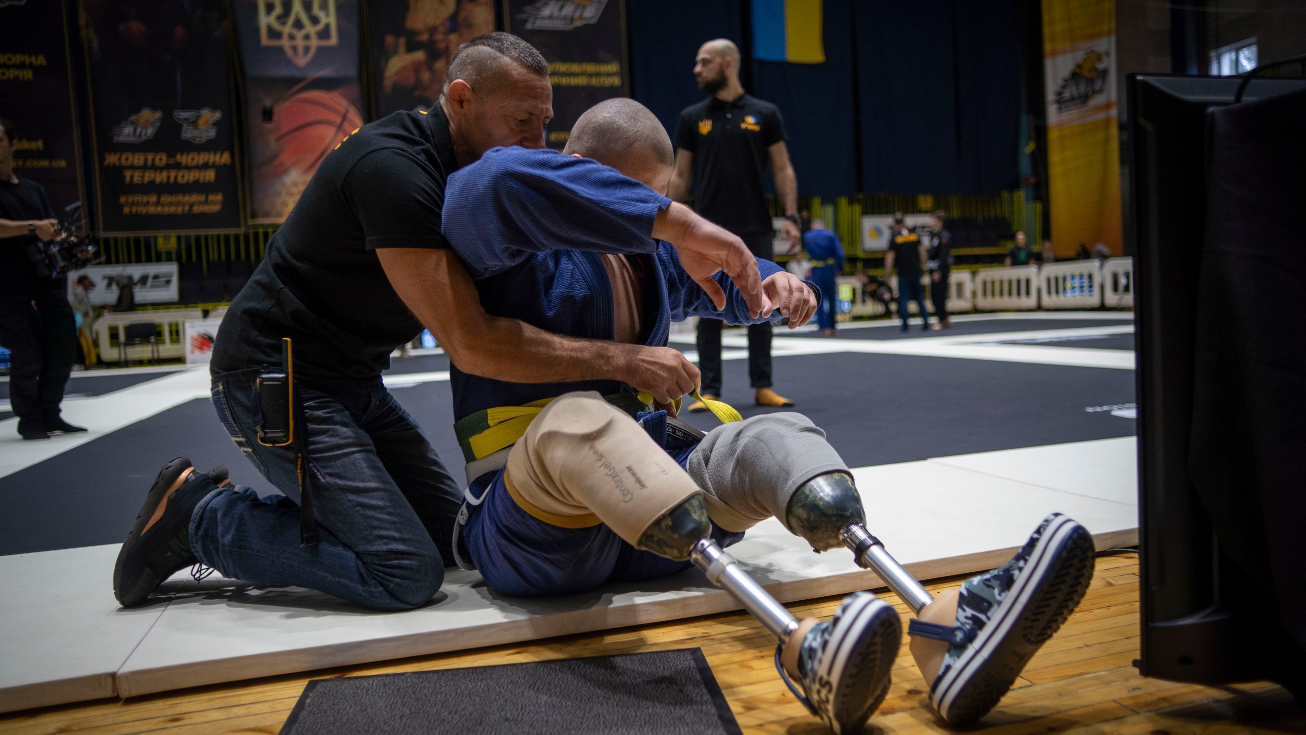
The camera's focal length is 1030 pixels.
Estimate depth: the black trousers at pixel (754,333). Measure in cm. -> Close to 399 cm.
